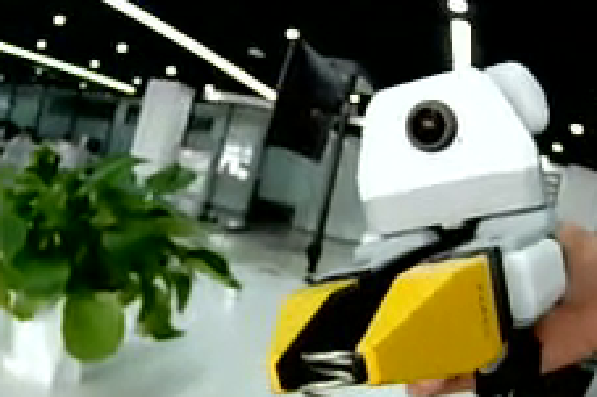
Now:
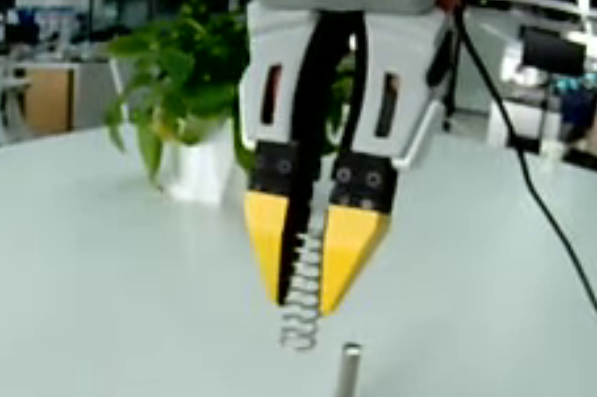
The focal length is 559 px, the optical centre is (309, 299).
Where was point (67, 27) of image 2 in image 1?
out of view
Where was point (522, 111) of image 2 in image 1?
hidden
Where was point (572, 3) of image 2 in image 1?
hidden
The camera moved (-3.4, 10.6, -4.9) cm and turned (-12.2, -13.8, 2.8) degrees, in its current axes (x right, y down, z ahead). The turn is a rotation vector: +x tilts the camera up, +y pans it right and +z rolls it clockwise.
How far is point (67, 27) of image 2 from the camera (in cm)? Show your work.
In image 1: out of view, so can't triangulate
Depth ~ 551.9 cm
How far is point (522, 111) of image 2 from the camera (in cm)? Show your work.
In image 1: hidden, so can't triangulate
Depth ~ 444.4 cm
